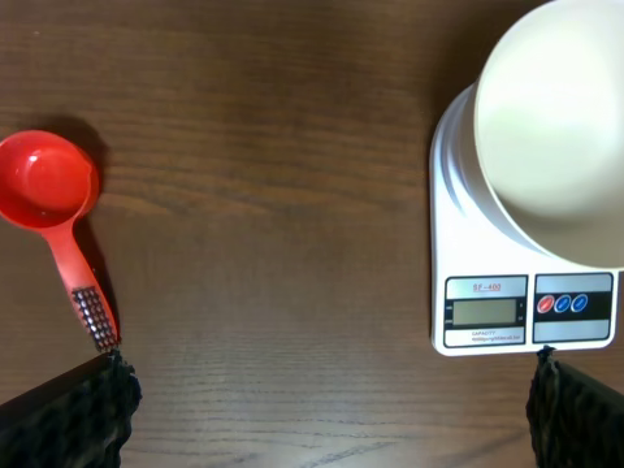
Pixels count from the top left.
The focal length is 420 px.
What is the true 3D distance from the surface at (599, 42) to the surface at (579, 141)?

2.7 in

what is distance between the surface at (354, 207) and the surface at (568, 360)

8.6 in

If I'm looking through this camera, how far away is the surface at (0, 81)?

12.4 in

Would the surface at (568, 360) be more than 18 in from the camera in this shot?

No

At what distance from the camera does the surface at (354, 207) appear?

12.9 in

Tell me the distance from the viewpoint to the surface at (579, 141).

12.0 in

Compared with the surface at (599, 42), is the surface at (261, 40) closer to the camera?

No

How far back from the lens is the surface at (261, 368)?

12.5 in

